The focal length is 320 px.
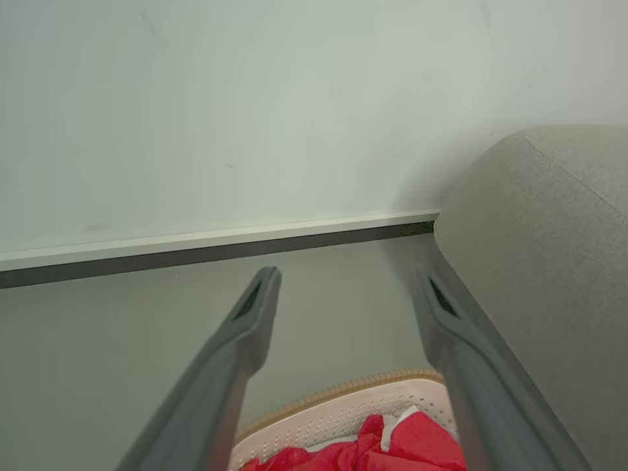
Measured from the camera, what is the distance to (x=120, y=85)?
1.236 ft

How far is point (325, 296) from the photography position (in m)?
0.585

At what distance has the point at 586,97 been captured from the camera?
603 mm

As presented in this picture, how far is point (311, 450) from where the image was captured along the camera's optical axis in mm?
357

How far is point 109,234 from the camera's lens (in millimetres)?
508

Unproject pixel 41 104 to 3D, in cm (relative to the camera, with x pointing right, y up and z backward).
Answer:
(-30.1, 14.5, -36.5)

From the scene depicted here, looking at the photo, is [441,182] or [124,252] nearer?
[124,252]

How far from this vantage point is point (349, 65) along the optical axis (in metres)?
0.435

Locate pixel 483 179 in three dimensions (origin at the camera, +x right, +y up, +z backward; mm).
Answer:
(257, 85, -469)

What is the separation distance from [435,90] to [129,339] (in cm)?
60.5

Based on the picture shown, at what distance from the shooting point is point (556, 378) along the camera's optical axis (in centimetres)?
36.6

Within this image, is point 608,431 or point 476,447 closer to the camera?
point 476,447

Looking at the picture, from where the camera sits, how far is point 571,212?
355 mm

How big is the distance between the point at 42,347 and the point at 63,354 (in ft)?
0.113

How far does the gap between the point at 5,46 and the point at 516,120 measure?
75.0 cm

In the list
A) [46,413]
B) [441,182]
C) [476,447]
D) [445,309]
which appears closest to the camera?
[476,447]

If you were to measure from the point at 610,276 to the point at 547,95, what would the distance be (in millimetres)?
424

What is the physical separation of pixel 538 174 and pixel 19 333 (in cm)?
75.3

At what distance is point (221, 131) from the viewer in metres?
0.449

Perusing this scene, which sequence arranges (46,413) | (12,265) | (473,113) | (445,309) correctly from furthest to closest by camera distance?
(473,113) → (12,265) → (46,413) → (445,309)

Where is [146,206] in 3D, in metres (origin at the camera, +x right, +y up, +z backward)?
(-0.249, 0.043, -0.494)

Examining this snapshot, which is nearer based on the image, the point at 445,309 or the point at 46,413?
the point at 445,309

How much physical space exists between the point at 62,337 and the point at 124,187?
0.776 feet
